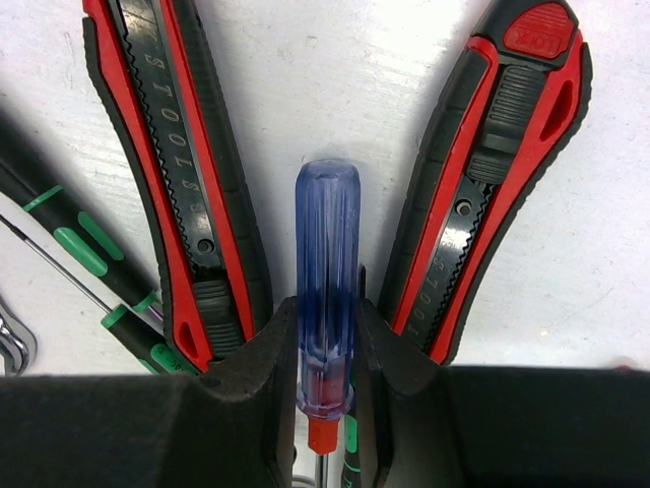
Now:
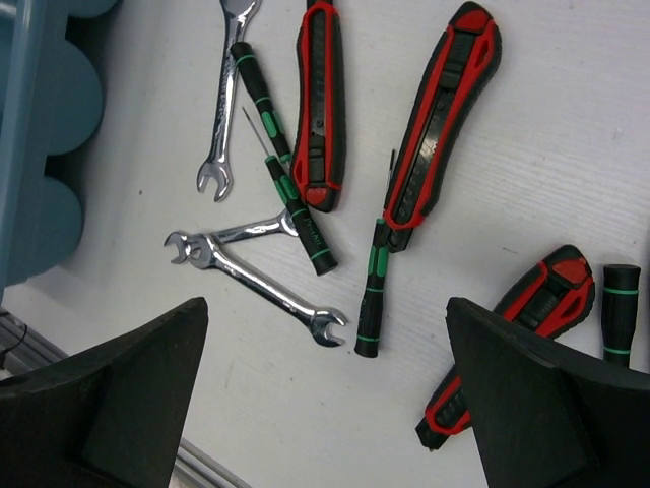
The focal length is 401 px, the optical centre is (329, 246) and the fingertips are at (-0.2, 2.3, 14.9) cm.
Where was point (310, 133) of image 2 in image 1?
[190, 269]
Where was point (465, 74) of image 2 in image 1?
[520, 156]
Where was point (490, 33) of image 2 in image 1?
[575, 63]
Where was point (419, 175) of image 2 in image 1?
[426, 318]
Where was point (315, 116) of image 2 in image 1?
[191, 234]
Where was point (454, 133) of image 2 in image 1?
[487, 252]
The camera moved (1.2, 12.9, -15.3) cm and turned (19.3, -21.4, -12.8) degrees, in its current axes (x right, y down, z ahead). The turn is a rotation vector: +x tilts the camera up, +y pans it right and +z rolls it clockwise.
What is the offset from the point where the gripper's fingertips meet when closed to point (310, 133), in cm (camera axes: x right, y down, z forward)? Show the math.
Same point in image 1: (190, 269)
Lens distortion: small
Corrected for the turn = (190, 269) rotated by (-19.3, 21.4, 12.8) degrees = (324, 391)
Parallax in y = 391 - 133 = 258 px
Pixels from centre = 391 - 246 = 145 px
Depth = (focal length * move down - pixels from centre * move ahead) / parallax = (401 * 12.9 - 145 * (-15.3)) / 258 = (5172.9 - (-2218.5)) / 258 = 7391.4 / 258 = 28.6 cm
Right of the camera = (x - centre x) * depth / focal length = (310 - 329) * 28.6 / 401 = -1.4 cm
Down from the camera = (y - centre y) * depth / focal length = (133 - 246) * 28.6 / 401 = -8.1 cm
From the fingertips = (right, down, depth) - fingertips = (-1.4, -8.1, 28.6) - (-0.2, 2.3, 14.9) = (-1.2, -10.4, 13.7) cm
Between the fingers? no
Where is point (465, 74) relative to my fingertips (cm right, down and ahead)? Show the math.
Same point in image 1: (520, 156)
Lens distortion: small
Corrected for the turn = (520, 156) rotated by (-19.3, 21.4, 12.8) degrees = (761, 366)
Parallax in x = 761 - 465 = 296 px
Pixels from centre = 761 - 329 = 432 px
Depth = (focal length * move right - pixels from centre * move ahead) / parallax = (401 * 1.2 - 432 * (-15.3)) / 296 = (481.2 - (-6609.6)) / 296 = 7090.8 / 296 = 24.0 cm
Right of the camera = (x - centre x) * depth / focal length = (465 - 329) * 24.0 / 401 = 8.1 cm
Down from the camera = (y - centre y) * depth / focal length = (74 - 246) * 24.0 / 401 = -10.3 cm
From the fingertips = (right, down, depth) - fingertips = (8.1, -10.3, 24.0) - (-0.2, 2.3, 14.9) = (8.3, -12.6, 9.1) cm
Between the fingers? no
